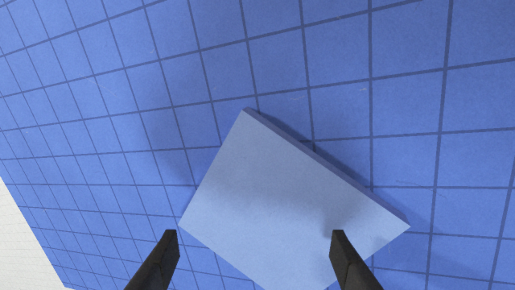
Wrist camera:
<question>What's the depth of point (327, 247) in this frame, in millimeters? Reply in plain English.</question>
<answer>From the viewpoint of this photo, point (327, 247) is 135 millimeters away.</answer>
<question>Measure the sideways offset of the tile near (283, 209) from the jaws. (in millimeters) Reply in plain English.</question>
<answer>For the fingers to line up with the tile near (283, 209), the hand should shift 17 millimeters right.</answer>
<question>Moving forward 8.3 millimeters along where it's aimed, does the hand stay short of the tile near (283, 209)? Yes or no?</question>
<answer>yes</answer>
